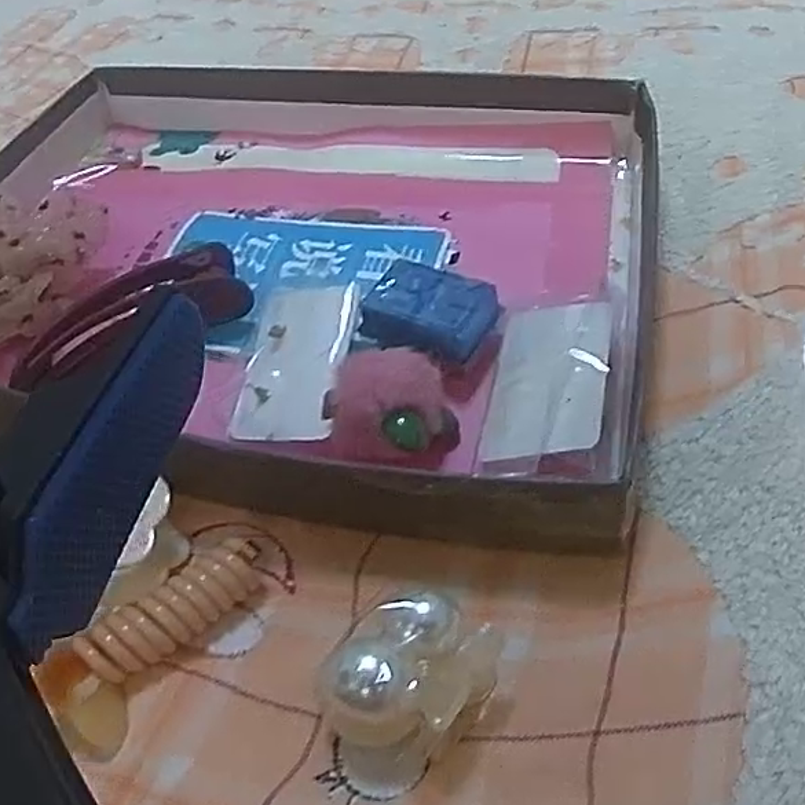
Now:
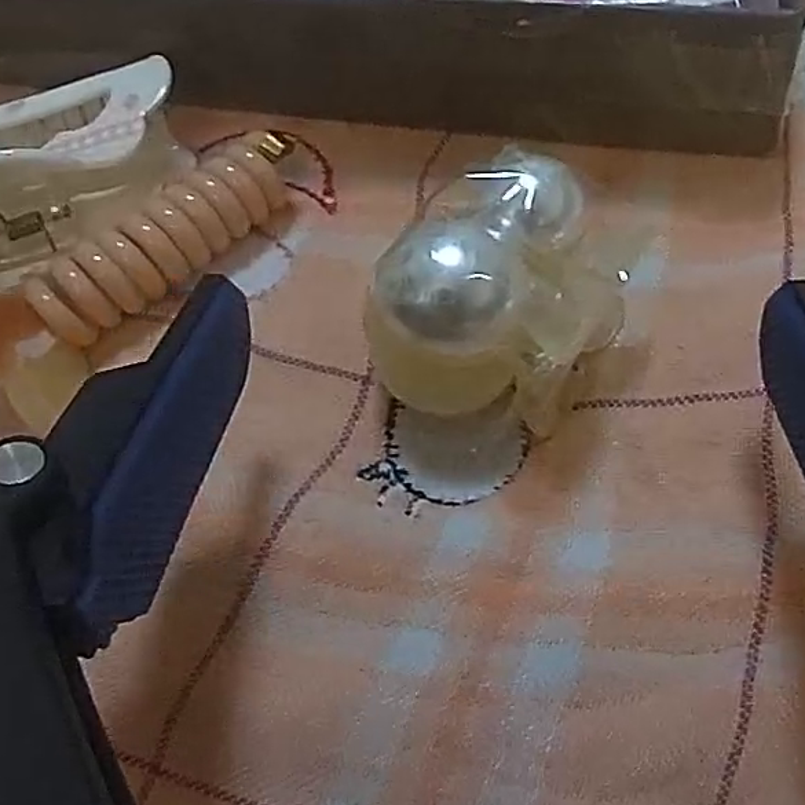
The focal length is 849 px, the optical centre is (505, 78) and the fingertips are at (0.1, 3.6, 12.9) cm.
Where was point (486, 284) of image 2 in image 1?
[392, 681]
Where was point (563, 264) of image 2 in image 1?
[447, 658]
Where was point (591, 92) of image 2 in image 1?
[478, 521]
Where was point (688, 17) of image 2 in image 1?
[544, 485]
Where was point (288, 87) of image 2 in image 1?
[256, 499]
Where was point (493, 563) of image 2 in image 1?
out of view
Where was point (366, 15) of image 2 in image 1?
[309, 469]
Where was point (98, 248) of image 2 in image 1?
[124, 620]
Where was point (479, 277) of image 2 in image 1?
[387, 677]
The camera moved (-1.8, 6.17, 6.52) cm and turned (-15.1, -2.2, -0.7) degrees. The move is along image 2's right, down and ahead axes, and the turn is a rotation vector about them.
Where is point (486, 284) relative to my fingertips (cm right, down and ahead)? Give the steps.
In image 1: (392, 681)
Lens distortion: too large to triangulate
Depth by eye ≈ 12.3 cm
Right of the camera = (x − centre x) × depth ÷ focal length = (486 − 505) × 12.3 ÷ 849 = -0.3 cm
Down from the camera = (y − centre y) × depth ÷ focal length = (284 − 78) × 12.3 ÷ 849 = 3.0 cm
Offset = (right, down, depth) − fingertips = (-0.3, 3.0, 12.3) − (0.1, 3.6, 12.9) = (-0.4, -0.6, -0.6) cm
If I closed now, would that point be between the fingertips? yes
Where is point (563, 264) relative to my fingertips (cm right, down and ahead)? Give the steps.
In image 1: (447, 658)
Lens distortion: too large to triangulate
Depth by eye ≈ 12.9 cm
Right of the camera = (x − centre x) × depth ÷ focal length = (563 − 505) × 12.9 ÷ 849 = 0.9 cm
Down from the camera = (y − centre y) × depth ÷ focal length = (264 − 78) × 12.9 ÷ 849 = 2.8 cm
Offset = (right, down, depth) − fingertips = (0.9, 2.8, 12.9) − (0.1, 3.6, 12.9) = (0.8, -0.8, 0.0) cm
If I closed now, would that point be between the fingertips? yes
